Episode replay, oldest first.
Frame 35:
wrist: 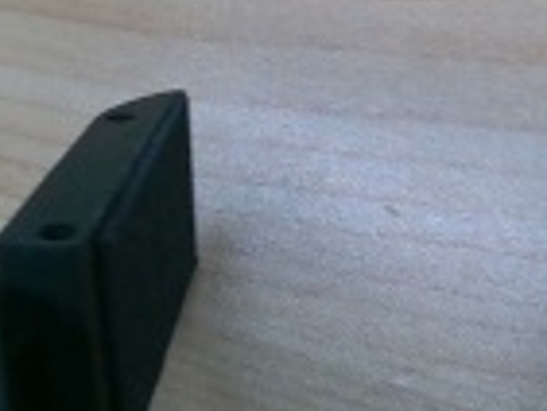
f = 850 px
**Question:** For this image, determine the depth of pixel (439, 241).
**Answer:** 109 mm

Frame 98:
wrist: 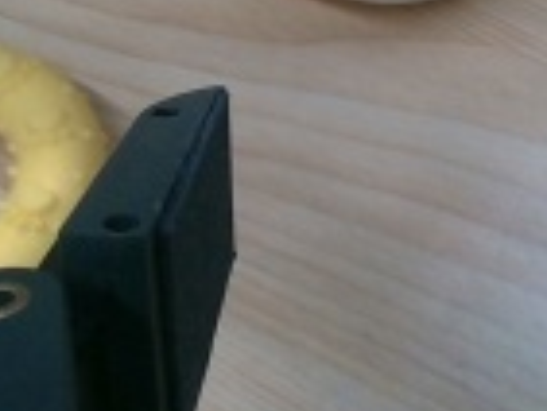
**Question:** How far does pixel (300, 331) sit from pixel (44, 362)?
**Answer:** 109 mm

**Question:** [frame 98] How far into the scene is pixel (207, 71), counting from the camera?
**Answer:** 203 mm

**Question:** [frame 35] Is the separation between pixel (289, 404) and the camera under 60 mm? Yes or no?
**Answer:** No

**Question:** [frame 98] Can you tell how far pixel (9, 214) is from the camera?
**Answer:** 173 mm

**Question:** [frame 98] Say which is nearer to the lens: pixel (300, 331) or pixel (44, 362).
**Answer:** Pixel (44, 362)

